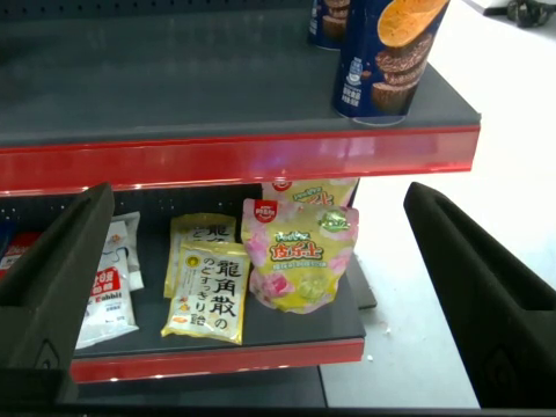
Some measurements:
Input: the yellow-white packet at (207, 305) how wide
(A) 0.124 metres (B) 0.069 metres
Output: A
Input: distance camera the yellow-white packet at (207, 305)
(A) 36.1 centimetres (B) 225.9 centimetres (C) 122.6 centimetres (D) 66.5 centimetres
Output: D
